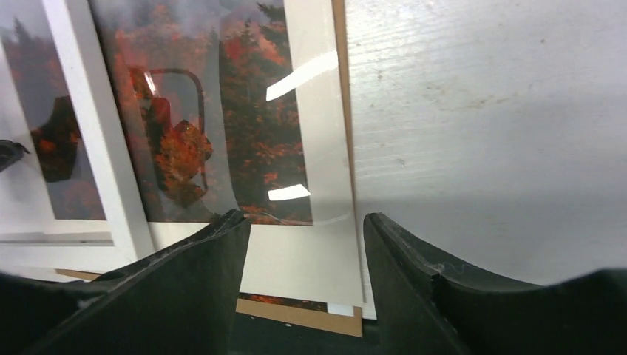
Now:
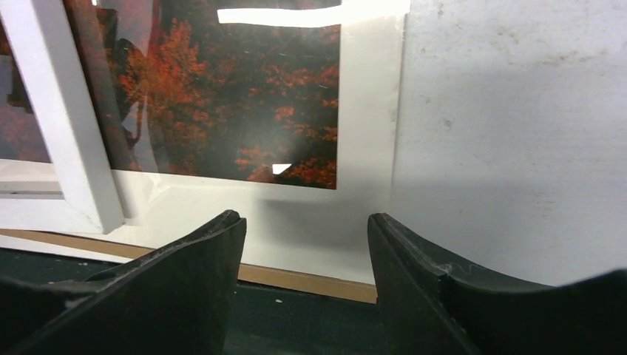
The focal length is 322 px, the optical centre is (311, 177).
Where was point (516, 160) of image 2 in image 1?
[464, 188]
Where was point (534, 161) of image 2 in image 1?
[480, 188]
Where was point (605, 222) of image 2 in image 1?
[557, 239]
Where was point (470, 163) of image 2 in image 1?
[426, 193]
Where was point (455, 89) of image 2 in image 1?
[402, 134]
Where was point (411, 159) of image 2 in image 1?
[377, 193]
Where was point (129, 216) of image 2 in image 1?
hidden
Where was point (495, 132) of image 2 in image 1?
[441, 165]
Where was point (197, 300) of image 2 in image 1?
on the gripper
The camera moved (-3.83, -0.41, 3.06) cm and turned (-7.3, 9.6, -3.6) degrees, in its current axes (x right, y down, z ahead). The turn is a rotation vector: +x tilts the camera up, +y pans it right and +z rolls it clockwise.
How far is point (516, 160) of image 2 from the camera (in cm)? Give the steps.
Same point in image 1: (464, 188)
Lens distortion: small
Without the rotation = (464, 188) rotated by (7.3, -9.6, 3.6) degrees = (403, 155)
Shift in x = 403 - 516 = -113 px
Pixels from centre = 403 - 311 = 92 px
Depth = (focal length * move right - pixels from centre * move ahead) / shift = (322 * (-3.83) - 92 * 3.06) / (-113) = (-1233.26 - 281.52) / (-113) = -1514.78 / (-113) = 13.4 cm
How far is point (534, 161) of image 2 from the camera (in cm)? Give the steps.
Same point in image 1: (480, 188)
Lens distortion: small
Without the rotation = (480, 188) rotated by (7.3, -9.6, 3.6) degrees = (417, 156)
Shift in x = 417 - 534 = -117 px
Pixels from centre = 417 - 311 = 106 px
Depth = (focal length * move right - pixels from centre * move ahead) / shift = (322 * (-3.83) - 106 * 3.06) / (-117) = (-1233.26 - 324.36) / (-117) = -1557.62 / (-117) = 13.3 cm
